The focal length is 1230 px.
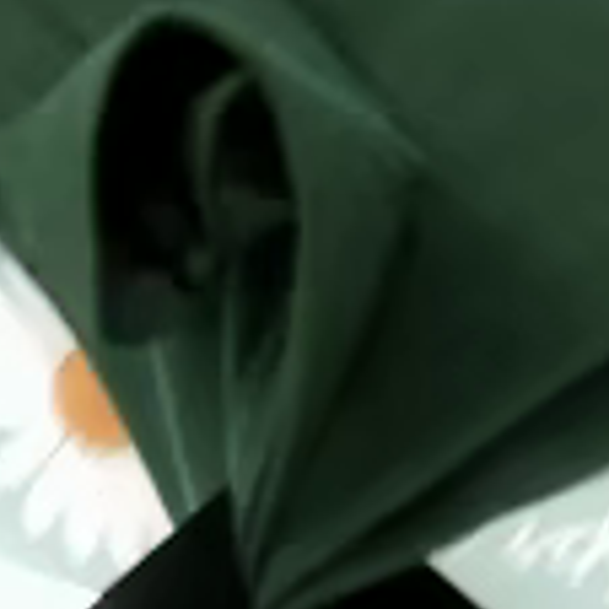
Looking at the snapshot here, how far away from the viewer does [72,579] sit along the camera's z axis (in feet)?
1.539

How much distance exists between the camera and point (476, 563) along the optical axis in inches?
15.85

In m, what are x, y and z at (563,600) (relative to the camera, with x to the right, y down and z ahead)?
(0.081, 0.093, 0.394)

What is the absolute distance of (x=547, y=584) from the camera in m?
0.395

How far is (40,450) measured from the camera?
464mm

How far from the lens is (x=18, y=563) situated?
478 millimetres

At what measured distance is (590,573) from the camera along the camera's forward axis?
0.389 metres

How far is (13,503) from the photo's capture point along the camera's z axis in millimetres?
474

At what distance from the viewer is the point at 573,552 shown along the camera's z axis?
390 mm

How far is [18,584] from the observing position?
48.0 cm
